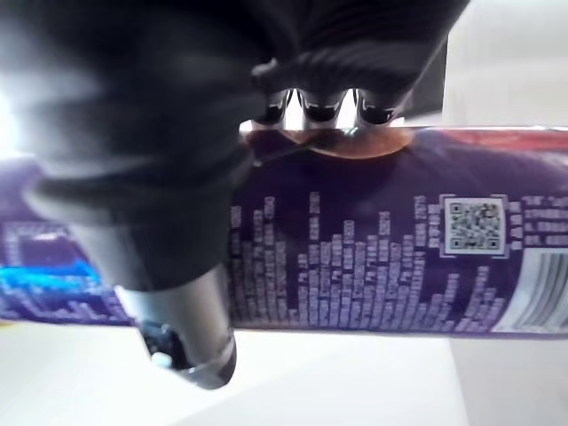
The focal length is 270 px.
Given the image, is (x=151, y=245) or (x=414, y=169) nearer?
(x=151, y=245)

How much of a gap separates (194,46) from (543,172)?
9.4 cm

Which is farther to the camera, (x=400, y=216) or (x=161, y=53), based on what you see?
(x=400, y=216)

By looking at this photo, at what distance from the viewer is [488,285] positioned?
76 millimetres

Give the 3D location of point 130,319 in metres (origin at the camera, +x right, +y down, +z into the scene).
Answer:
(-0.048, 0.032, 0.089)

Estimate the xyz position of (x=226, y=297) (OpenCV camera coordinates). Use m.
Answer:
(-0.014, 0.021, 0.074)

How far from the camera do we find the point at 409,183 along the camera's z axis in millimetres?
76

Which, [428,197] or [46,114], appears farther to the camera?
[428,197]

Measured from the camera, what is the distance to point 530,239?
2.83 inches

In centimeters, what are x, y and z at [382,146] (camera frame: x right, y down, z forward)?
(3.2, -2.3, 8.2)

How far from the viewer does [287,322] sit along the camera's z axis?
0.087 metres

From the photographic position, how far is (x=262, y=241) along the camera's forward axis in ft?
0.253

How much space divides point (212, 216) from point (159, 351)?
0.039 m

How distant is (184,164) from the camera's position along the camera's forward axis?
0.162 feet

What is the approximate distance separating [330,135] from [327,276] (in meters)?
0.045

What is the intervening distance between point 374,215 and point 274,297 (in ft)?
0.126

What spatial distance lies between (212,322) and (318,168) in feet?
0.171

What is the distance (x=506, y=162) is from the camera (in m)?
0.076

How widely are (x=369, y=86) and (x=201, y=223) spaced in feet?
0.179

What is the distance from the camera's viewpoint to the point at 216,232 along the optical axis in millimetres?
61

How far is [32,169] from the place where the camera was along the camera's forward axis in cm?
8.2
